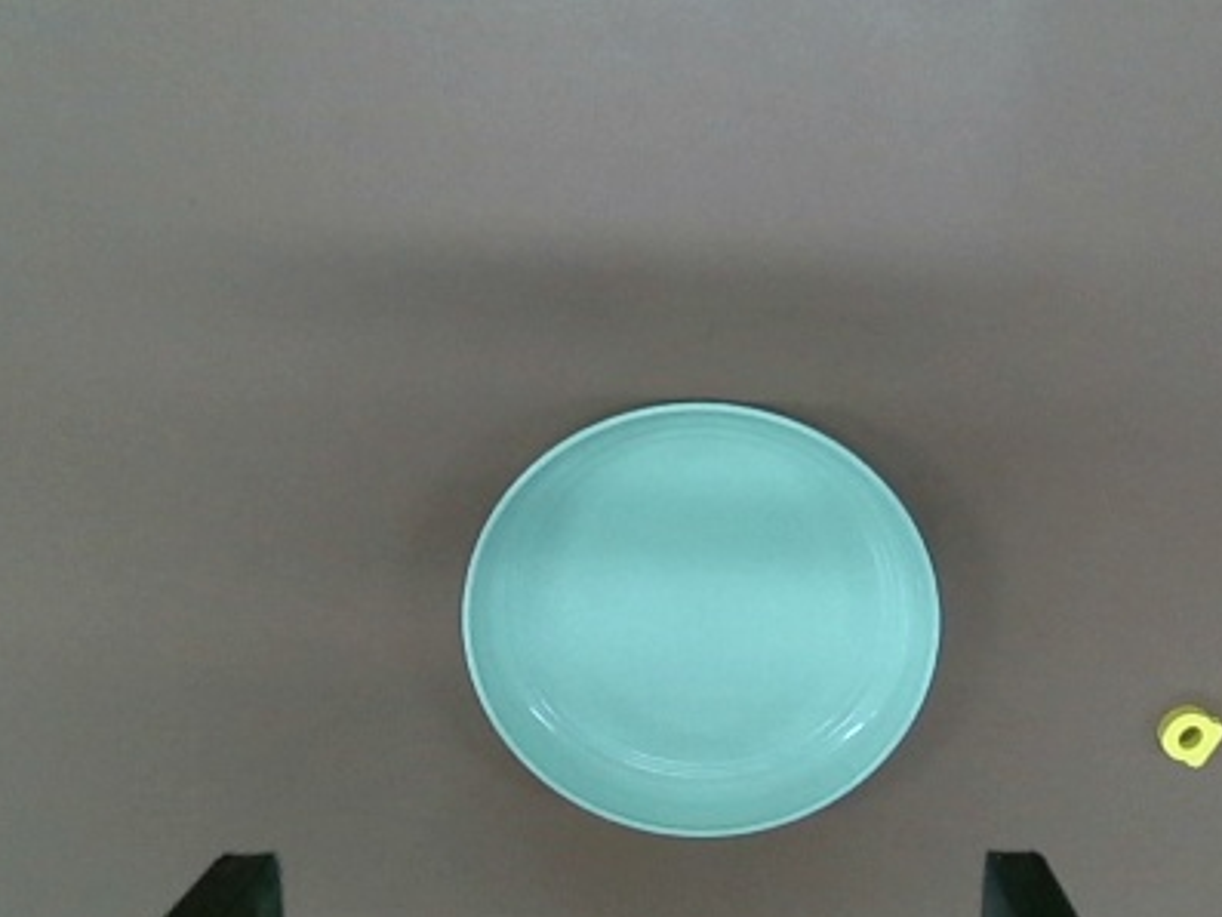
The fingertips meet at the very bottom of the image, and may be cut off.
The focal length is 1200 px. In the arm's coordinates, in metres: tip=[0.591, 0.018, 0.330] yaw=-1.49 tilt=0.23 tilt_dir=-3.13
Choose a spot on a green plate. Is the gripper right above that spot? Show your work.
Green plate: pixel (703, 616)
Where the gripper would land: (697, 322)
Offset right in the image ≈ 0.000 m
Offset up in the image ≈ -0.129 m
Image right, in the arm's axes = (cos(yaw), sin(yaw)) = (cos(-1.49), sin(-1.49)) = (0.081, -0.997)
Image up, in the arm's axes = (-sin(yaw), cos(yaw)) = (0.997, 0.081)
Move = offset right * image right + offset up * image up = 0.000 * (0.081, -0.997) + (-0.129) * (0.997, 0.081) = (-0.129, -0.010) m
Goal = tip + move = (0.591, 0.018) + (-0.129, -0.010) = (0.462, 0.008) m
Length of the move = sqrt((-0.129)^2 + (-0.010)^2) = 0.129 m
Lined up (within 0.02 m)? 0.129 >= 0.02, so no
